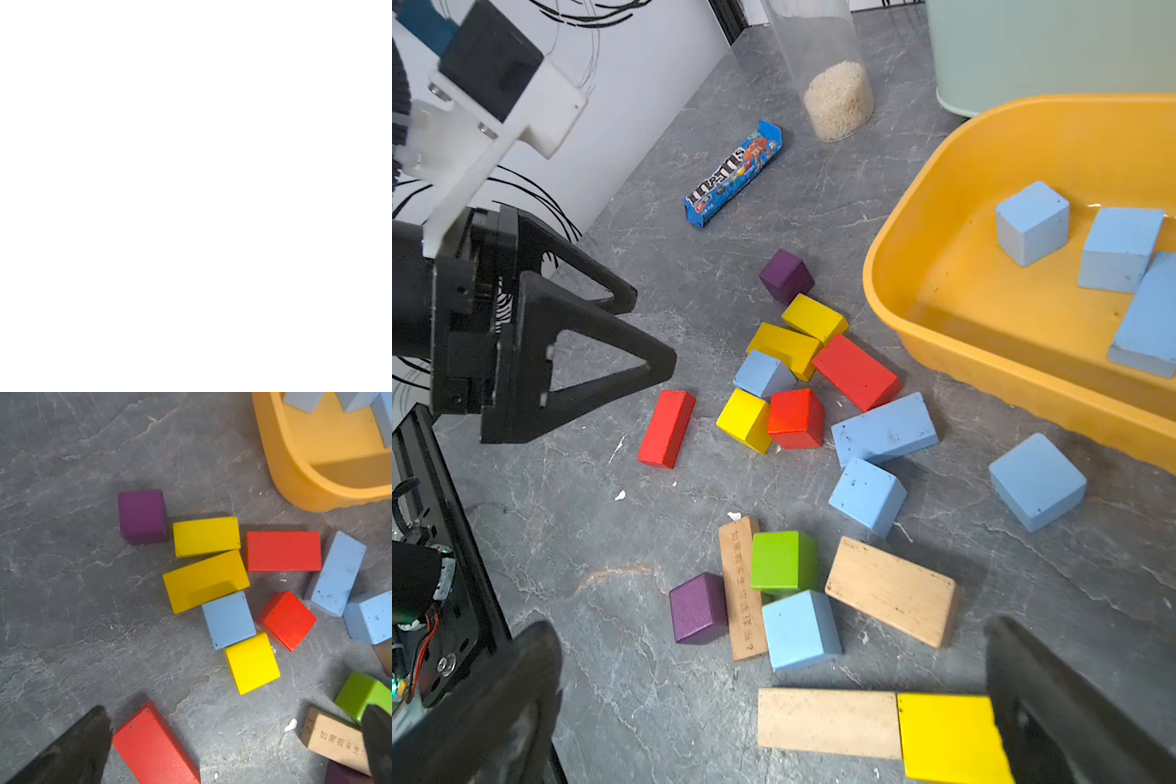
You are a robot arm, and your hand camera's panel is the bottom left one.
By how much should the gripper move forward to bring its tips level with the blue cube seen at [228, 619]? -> 8 centimetres
